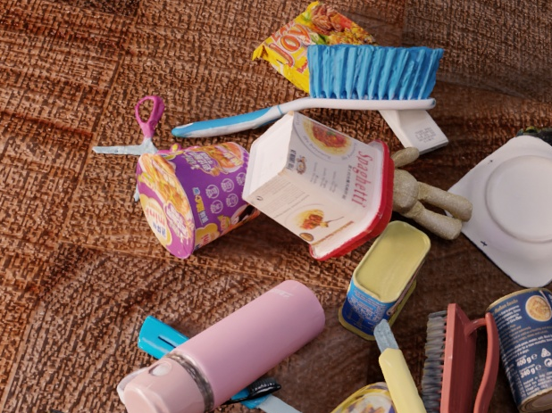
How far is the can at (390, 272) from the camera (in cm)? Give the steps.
Opposite edges: (416, 227), (352, 332)
Actual span across the view ≈ 12.7 cm
Span in the image = √((416 − 352)² + (332 − 227)²) = 123 px
Focal length ≈ 820 px
Distance = focal length × actual span ÷ span in the image = 820 × 12.7 ÷ 123 = 84.7 cm
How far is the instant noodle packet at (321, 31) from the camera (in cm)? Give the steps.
Opposite edges: (252, 58), (374, 42)
Actual span across the view ≈ 15.4 cm
Span in the image = √((374 − 252)² + (58 − 42)²) = 123 px
Distance = focal length × actual span ÷ span in the image = 820 × 15.4 ÷ 123 = 102.7 cm
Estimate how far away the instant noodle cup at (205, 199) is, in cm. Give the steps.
Opposite edges: (142, 210), (259, 211)
Actual span across the view ≈ 12.0 cm
Span in the image = √((259 − 142)² + (211 − 210)²) = 117 px
Distance = focal length × actual span ÷ span in the image = 820 × 12.0 ÷ 117 = 84.1 cm
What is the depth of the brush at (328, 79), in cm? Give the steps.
Opposite edges: (171, 130), (433, 85)
Actual span across the view ≈ 30.5 cm
Span in the image = √((433 − 171)² + (130 − 85)²) = 266 px
Distance = focal length × actual span ÷ span in the image = 820 × 30.5 ÷ 266 = 94.0 cm
